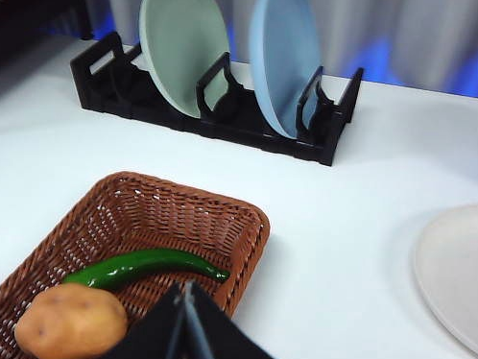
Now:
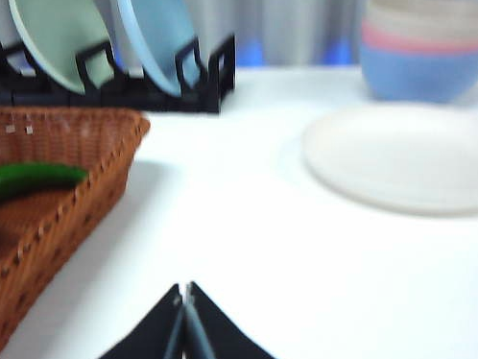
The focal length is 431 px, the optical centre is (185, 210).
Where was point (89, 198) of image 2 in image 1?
hidden
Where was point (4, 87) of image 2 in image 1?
[124, 98]
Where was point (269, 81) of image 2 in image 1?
[392, 109]
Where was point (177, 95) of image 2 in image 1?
[292, 138]
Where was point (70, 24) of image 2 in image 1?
[192, 36]
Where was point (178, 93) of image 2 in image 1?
[293, 138]
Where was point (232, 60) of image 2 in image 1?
[355, 95]
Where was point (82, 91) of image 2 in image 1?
[197, 115]
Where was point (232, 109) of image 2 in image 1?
[348, 155]
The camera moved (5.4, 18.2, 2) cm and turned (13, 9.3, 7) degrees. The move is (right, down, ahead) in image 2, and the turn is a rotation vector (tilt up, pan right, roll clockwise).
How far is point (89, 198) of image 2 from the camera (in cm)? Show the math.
Match in image 1: hidden, so can't triangulate
Estimated depth ≈ 30.4 cm
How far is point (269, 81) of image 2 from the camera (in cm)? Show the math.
Match in image 1: (392, 109)
Lens distortion: small
With the camera's turn undone = (392, 109) rotated by (-13, -9.3, -7) degrees = (300, 193)
Shift in y = 193 - 81 = 112 px
Pixels from centre = 193 - 210 = -17 px
Depth = (focal length · move down - pixels from centre · move ahead) / shift = (431 · 18.2 - (-17) · 2) / 112 = (7844.2 - (-34)) / 112 = 7878.2 / 112 = 70.3 cm
